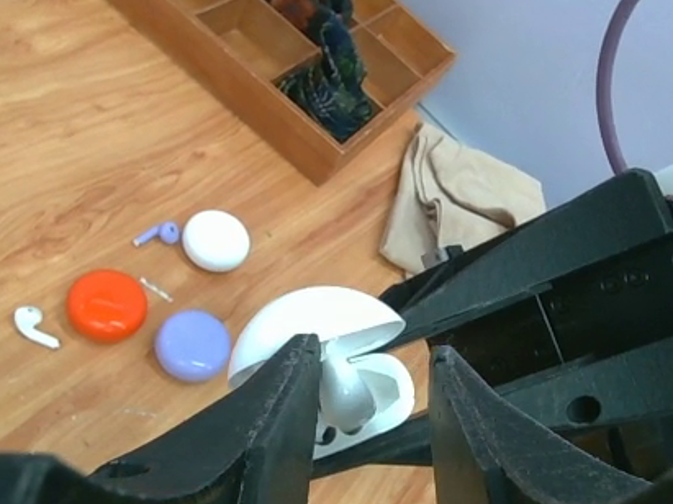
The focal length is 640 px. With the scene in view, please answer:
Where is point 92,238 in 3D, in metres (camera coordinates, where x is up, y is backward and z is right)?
(0.009, -0.452, -0.169)

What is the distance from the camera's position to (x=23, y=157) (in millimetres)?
464

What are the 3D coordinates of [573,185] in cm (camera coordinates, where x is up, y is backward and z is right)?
(7.8, -74.3, 28.0)

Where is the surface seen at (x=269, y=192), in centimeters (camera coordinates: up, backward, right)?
(5.0, -54.8, -5.6)

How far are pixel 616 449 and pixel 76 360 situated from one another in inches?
14.71

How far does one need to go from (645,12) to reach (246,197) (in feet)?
1.415

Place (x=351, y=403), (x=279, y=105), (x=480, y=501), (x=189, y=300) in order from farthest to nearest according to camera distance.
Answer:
(x=279, y=105) > (x=189, y=300) > (x=351, y=403) > (x=480, y=501)

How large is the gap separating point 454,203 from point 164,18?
0.305 meters

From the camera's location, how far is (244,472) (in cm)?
7.6

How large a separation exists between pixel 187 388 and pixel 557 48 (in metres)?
0.525

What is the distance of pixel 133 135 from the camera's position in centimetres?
51.7

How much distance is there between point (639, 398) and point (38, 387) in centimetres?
33.8

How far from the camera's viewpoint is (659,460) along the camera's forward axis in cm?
40.2

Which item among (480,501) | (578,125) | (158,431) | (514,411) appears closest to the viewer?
(480,501)

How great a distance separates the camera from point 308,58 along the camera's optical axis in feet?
1.876

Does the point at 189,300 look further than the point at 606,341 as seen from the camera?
Yes

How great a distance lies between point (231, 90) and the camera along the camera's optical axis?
0.567 metres

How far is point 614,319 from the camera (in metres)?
0.192

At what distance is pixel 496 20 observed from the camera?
70.4cm

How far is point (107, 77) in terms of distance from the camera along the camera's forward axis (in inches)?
21.17

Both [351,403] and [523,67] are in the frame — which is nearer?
[351,403]

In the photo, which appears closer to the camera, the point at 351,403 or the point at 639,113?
the point at 351,403

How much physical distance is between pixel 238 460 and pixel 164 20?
0.552 meters
